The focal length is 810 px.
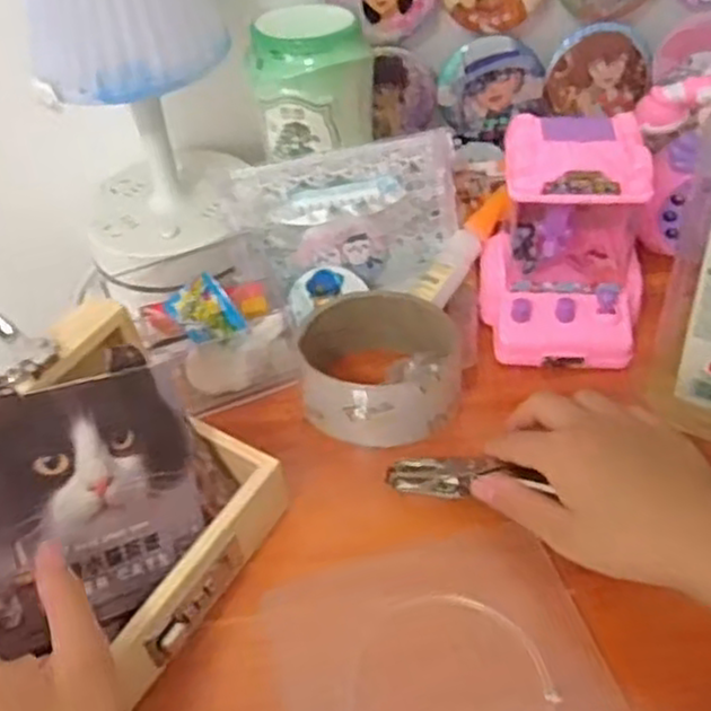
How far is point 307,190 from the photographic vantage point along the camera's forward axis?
50.8 cm

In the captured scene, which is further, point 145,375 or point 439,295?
point 439,295

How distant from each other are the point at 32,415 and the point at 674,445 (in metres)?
0.297

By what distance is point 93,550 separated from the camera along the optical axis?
1.221ft

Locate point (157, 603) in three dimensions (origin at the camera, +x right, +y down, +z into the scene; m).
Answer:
(-0.090, 0.112, 0.370)

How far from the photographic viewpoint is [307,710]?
1.210 feet

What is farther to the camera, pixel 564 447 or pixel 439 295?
pixel 439 295

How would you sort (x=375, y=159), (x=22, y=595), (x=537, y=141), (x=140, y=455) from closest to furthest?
1. (x=22, y=595)
2. (x=140, y=455)
3. (x=537, y=141)
4. (x=375, y=159)

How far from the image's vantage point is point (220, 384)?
0.503 metres

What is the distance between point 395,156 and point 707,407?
230 mm

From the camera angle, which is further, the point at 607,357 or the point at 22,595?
the point at 607,357

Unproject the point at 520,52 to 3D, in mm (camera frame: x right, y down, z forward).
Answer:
(112, -206, 547)

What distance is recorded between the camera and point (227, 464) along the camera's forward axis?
434 millimetres

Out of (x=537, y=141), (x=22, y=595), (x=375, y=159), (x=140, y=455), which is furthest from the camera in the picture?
(x=375, y=159)

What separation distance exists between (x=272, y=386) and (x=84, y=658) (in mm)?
215

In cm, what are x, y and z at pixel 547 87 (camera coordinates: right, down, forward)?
(13.4, -18.8, 56.6)

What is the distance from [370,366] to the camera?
20.54 inches

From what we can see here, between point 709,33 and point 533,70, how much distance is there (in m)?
0.114

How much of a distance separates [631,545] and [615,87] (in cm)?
34.2

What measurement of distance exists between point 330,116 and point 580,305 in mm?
189

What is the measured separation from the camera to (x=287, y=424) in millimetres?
492

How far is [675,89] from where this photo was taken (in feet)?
1.630

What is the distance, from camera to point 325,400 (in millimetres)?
466
